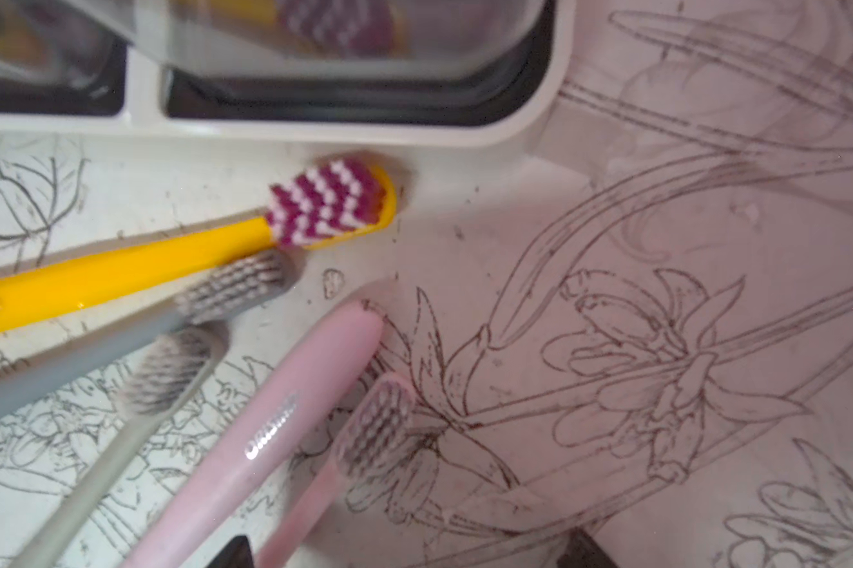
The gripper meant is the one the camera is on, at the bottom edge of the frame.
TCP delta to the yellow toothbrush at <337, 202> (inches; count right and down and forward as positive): (-0.5, -2.7, +0.8)
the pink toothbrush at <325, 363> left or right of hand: left
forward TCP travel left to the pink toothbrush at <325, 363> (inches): 0.8
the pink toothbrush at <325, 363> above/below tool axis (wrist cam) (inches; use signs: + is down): -1.4
